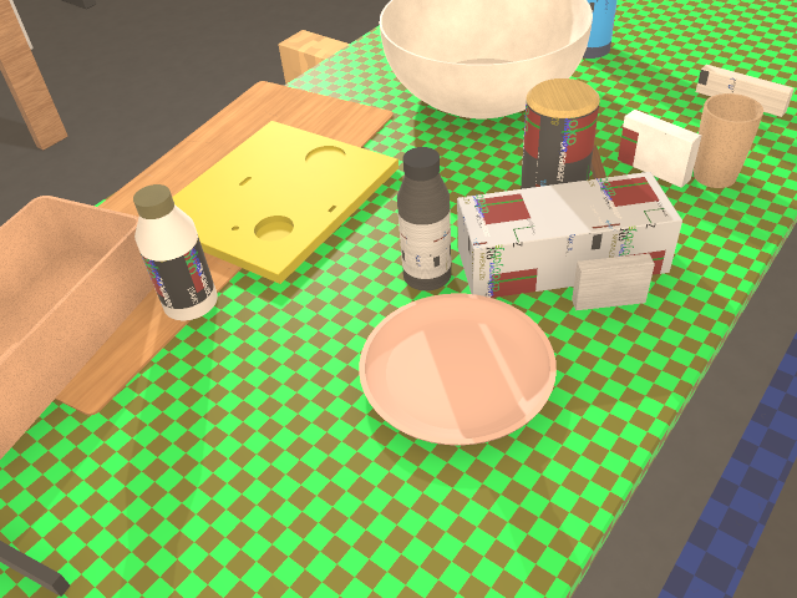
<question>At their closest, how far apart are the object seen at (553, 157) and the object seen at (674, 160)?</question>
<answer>around 2.7 inches</answer>
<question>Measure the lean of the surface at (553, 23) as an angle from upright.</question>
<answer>around 23°</answer>
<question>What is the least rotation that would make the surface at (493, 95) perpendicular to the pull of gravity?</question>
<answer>around 72°</answer>
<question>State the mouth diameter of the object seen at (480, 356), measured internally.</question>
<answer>around 5.9 inches</answer>
